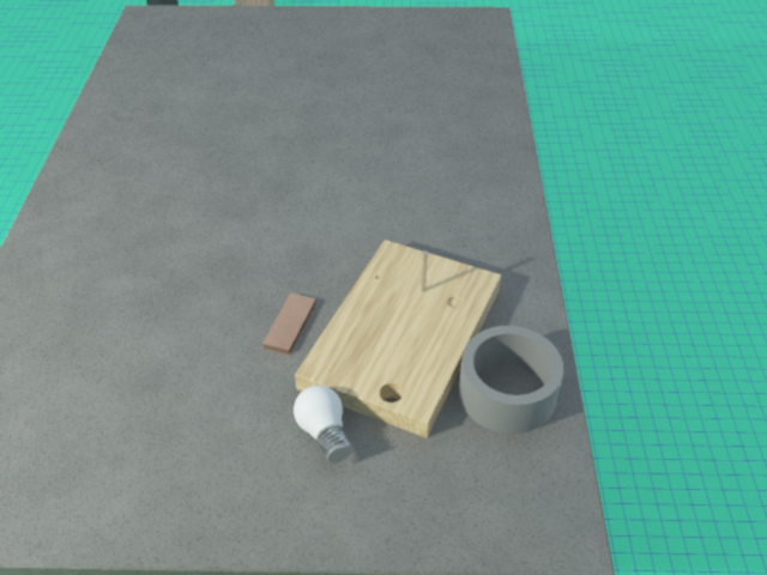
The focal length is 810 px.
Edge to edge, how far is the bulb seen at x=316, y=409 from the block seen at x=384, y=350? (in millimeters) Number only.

5

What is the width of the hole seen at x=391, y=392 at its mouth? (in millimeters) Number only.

24

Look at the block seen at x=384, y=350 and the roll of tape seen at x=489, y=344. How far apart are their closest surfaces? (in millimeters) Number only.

5

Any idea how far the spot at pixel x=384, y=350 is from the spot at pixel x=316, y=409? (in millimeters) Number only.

107

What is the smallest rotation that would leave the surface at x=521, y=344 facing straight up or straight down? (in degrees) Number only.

90

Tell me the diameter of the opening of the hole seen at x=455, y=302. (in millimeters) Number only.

17

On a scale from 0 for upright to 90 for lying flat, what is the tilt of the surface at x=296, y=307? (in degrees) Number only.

90

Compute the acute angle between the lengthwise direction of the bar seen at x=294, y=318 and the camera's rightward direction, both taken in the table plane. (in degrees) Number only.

72

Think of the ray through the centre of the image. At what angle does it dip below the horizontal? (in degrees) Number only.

46

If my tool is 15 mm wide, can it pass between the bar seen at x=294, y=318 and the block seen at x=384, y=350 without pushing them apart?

yes

